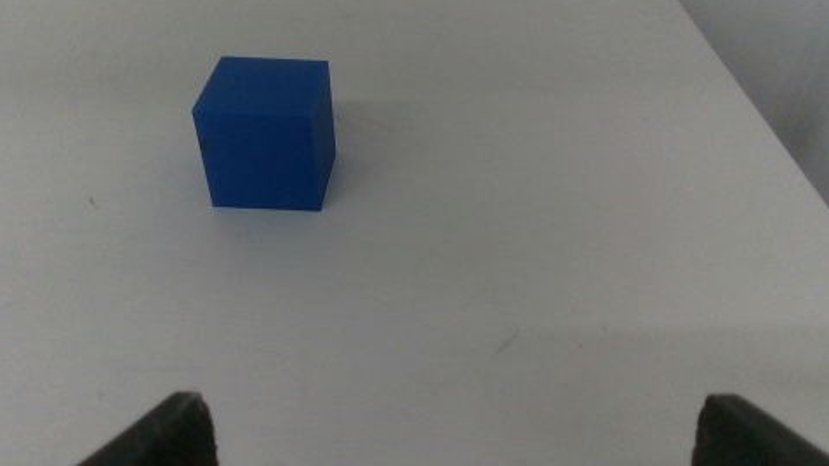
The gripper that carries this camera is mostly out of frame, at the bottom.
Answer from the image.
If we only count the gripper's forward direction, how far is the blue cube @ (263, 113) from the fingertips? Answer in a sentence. Measured along the approach axis, the fingertips are short of the blue cube @ (263, 113) by 230 millimeters.
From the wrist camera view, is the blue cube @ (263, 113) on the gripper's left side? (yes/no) yes
